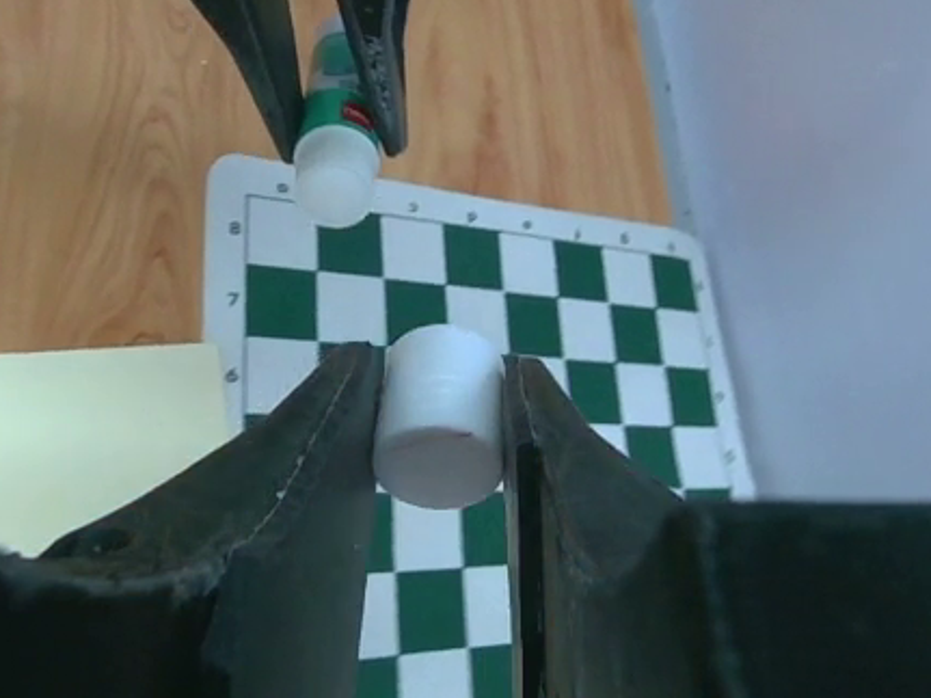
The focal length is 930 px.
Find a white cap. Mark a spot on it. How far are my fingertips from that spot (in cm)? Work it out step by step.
Where the fingertips would meet: at (439, 375), depth ≈ 14.9 cm
White cap: at (441, 441), depth ≈ 13.1 cm
Ahead = object depth − fingertip depth = 13.1 − 14.9 = -1.8 cm
Right of the fingertips ≈ 0.1 cm
Down from the fingertips ≈ 0.7 cm
Total distance = √(ahead² + right² + down²) = √((-1.8)² + 0.1² + 0.7²) = 1.9 cm
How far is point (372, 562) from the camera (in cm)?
43.6
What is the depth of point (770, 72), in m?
0.595
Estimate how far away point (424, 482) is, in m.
0.137
